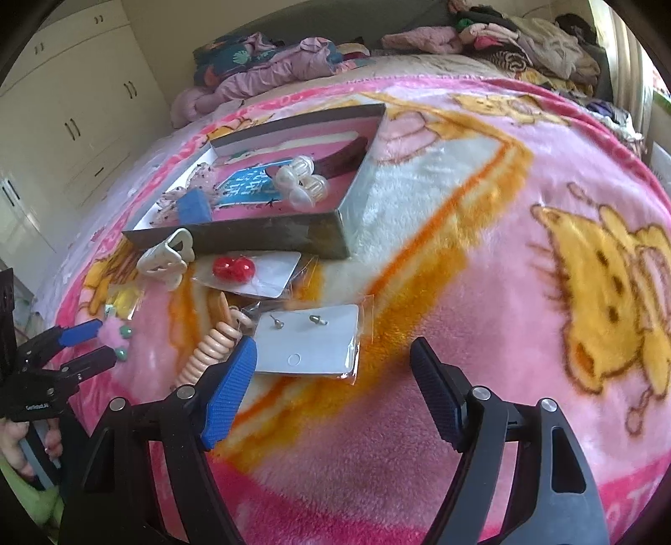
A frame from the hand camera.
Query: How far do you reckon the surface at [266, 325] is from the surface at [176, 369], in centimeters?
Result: 8.7
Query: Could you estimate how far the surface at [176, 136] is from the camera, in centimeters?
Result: 95.8
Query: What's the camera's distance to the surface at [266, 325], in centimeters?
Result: 14.7
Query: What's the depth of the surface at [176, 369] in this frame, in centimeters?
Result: 15.6
